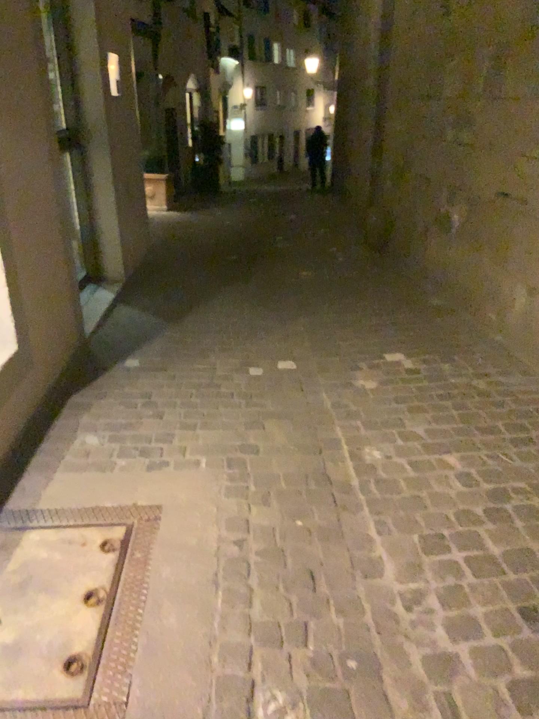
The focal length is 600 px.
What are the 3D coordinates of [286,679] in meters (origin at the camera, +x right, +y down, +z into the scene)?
(0.05, 0.82, 1.50)

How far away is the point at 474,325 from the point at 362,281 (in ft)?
4.39

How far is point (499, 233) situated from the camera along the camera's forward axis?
143 inches

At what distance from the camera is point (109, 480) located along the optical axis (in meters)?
2.27

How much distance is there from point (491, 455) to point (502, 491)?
9.8 inches

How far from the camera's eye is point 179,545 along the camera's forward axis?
1.94 m

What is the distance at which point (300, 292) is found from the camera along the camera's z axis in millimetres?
4688

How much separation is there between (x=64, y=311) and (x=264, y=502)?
1.54 meters

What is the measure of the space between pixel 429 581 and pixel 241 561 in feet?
1.89

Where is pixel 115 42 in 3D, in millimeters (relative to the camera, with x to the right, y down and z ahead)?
(-1158, -2338, 4523)

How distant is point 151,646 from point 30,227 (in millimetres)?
1837

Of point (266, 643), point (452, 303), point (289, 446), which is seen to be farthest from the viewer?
point (452, 303)

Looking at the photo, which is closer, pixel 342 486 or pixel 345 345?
pixel 342 486

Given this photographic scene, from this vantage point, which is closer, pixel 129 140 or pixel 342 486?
pixel 342 486

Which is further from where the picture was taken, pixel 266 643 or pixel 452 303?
pixel 452 303

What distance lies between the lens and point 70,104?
327 centimetres

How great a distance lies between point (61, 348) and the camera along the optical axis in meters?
2.97

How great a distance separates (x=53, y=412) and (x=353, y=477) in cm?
142

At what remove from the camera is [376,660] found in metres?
1.56

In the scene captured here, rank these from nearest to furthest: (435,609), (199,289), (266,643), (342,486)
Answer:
(266,643) → (435,609) → (342,486) → (199,289)

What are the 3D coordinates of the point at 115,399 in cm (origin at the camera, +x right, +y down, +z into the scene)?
(-74, 23, 291)

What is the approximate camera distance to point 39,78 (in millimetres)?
2730

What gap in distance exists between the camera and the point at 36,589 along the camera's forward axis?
5.78 ft
